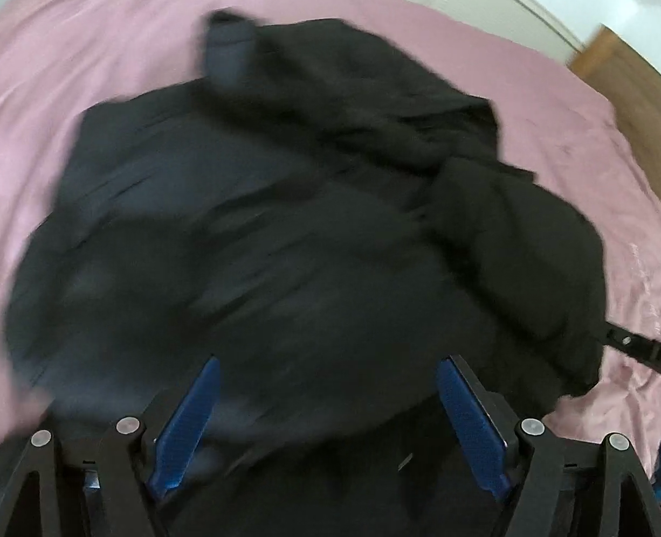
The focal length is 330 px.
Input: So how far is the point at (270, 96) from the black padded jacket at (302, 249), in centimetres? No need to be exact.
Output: It comes to 17 cm.
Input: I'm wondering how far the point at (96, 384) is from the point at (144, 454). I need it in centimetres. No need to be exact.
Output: Straight line: 11 cm.
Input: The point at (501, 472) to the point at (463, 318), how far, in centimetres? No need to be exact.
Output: Best guess: 21 cm.
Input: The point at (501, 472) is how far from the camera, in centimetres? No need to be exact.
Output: 6 cm or so.
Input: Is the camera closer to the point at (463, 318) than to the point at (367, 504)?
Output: no
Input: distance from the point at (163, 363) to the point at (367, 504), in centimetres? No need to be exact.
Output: Around 15 cm.
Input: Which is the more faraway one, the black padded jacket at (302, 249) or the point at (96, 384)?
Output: The black padded jacket at (302, 249).
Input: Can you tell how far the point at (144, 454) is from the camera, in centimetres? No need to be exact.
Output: The depth is 6 cm.
